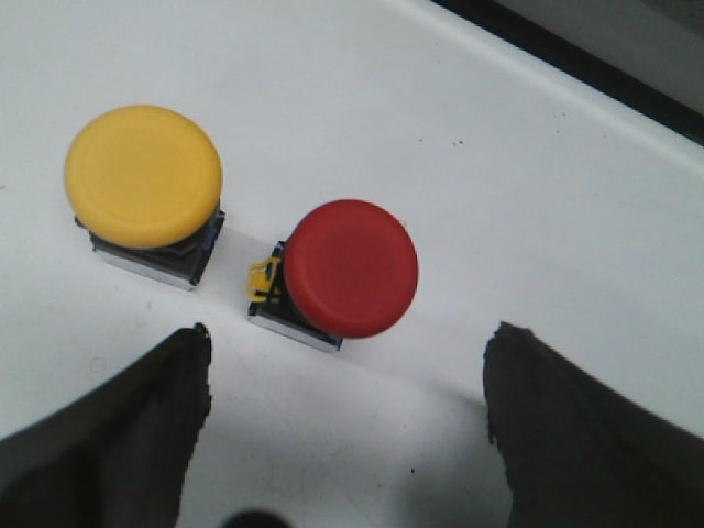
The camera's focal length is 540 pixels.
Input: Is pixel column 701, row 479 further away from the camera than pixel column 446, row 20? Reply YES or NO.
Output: NO
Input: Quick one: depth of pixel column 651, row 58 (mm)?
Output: 264 mm
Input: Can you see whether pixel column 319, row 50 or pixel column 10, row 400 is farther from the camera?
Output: Pixel column 319, row 50
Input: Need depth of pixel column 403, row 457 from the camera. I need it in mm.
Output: 211 mm
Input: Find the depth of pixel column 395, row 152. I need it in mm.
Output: 244 mm
